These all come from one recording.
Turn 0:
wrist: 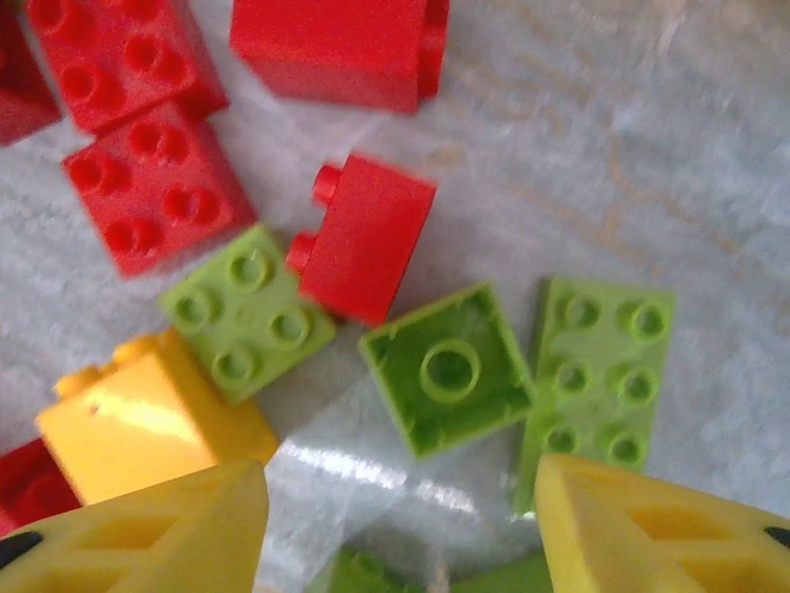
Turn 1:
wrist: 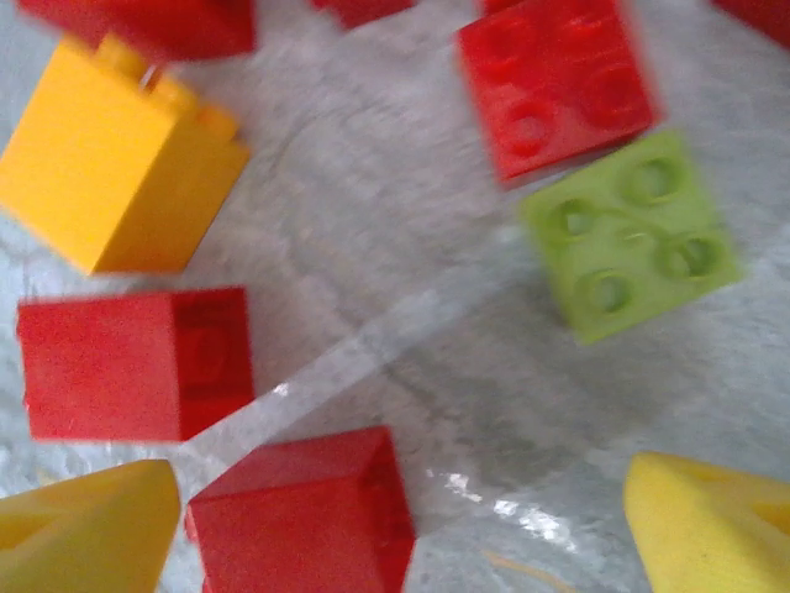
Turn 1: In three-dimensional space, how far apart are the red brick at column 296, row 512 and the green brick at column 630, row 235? 8.4 centimeters.
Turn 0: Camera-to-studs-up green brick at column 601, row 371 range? 12.0 centimeters.
